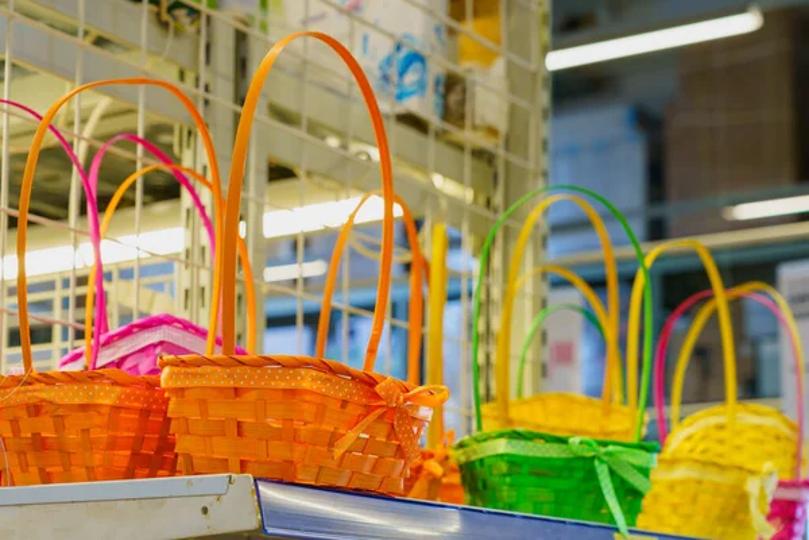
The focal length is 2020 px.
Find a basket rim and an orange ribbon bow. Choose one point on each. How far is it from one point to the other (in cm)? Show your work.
Basket rim: pixel (282, 362), depth ≈ 155.1 cm
Orange ribbon bow: pixel (401, 415), depth ≈ 163.0 cm
Gap in the image plane ≈ 10.2 cm
Depth gap = 163.0 − 155.1 = 7.9 cm
Straight-line distance = √(gap in the image plane² + depth gap²) = √(10.2² + 7.9²) = 12.9 cm
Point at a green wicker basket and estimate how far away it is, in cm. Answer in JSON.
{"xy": [557, 456], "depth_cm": 194.0}
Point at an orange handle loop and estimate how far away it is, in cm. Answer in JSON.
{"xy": [237, 186], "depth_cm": 157.2}
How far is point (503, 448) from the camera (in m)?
1.934
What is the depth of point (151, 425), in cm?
163.4
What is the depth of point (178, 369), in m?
1.566
